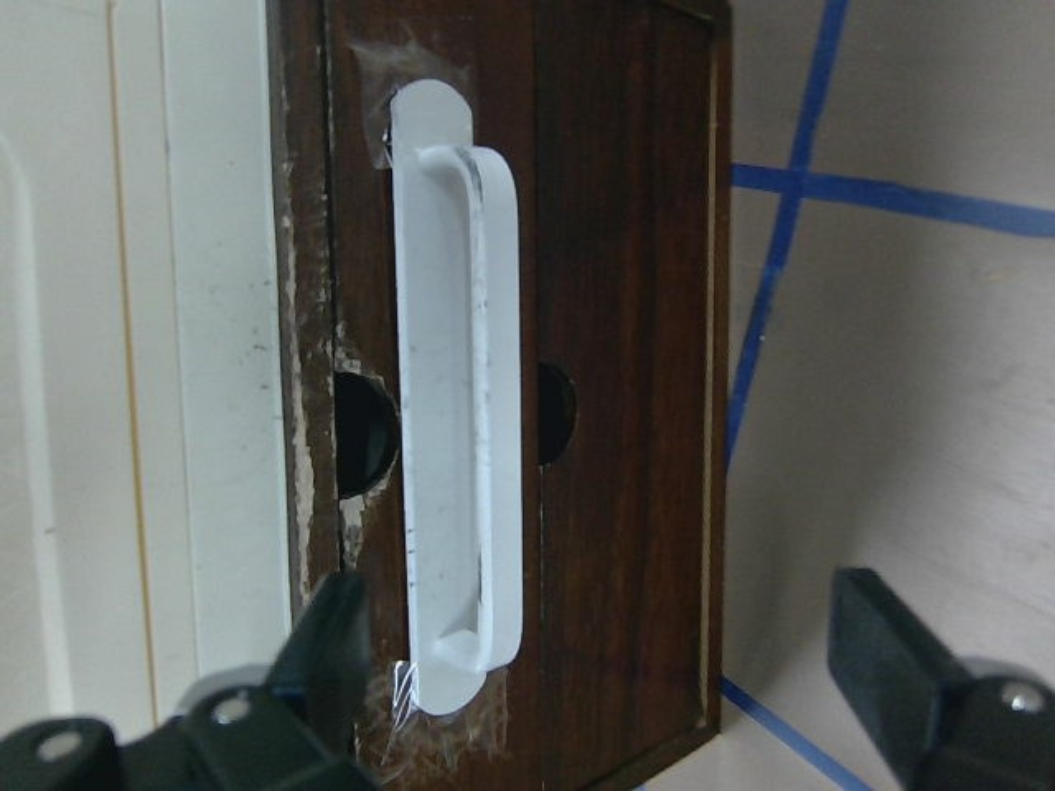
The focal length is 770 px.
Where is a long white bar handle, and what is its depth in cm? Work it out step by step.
Position in the image: (454, 427)
Endpoints: (451, 87), (470, 701)
Size in the image = sqrt((470 - 451)^2 + (701 - 87)^2) = 614 px
True size ≈ 20.5 cm
Depth = focal length * true size / size in the image = 770 * 20.5 / 614 = 25.7 cm
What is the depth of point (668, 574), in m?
0.343
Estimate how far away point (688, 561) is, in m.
0.351
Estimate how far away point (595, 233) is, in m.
0.302
